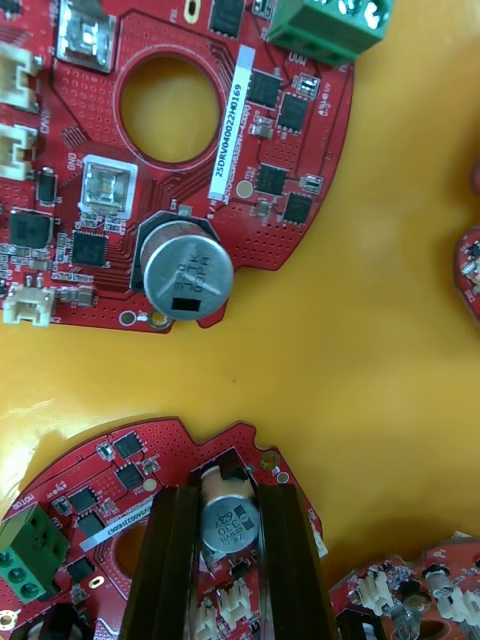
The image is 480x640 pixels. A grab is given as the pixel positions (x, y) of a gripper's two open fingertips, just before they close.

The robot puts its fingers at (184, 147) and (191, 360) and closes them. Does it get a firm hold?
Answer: Yes

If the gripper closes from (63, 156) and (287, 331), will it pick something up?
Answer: Yes

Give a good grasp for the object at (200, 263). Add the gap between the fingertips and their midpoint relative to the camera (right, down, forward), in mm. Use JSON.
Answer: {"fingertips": [[92, 300], [268, 231]], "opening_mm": 40, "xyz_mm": [-10, -9, 82]}

